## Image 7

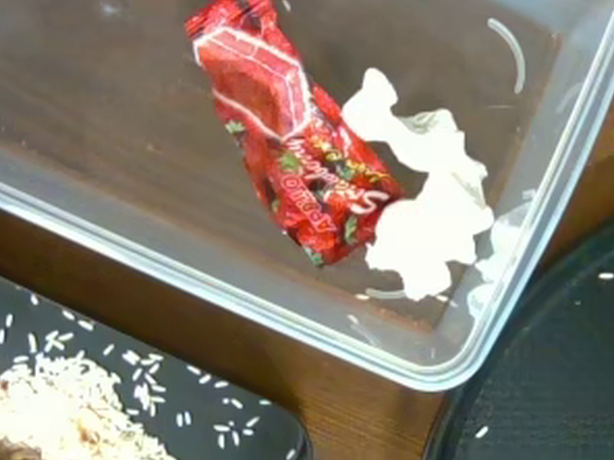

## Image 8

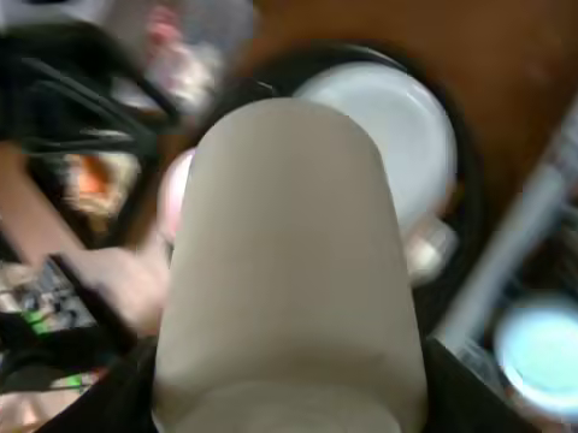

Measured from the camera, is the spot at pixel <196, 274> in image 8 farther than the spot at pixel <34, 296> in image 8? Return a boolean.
False

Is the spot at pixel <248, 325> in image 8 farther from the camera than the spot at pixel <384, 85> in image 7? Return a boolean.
False

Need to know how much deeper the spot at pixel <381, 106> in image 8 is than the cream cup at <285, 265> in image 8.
0.311 m

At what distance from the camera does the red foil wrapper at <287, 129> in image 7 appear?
0.321 m

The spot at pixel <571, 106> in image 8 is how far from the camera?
0.319 m

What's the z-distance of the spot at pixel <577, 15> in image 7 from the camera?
0.288 m

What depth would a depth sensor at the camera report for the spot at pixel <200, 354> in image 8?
0.075 m

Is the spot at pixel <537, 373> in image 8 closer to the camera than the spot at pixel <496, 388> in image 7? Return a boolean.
True

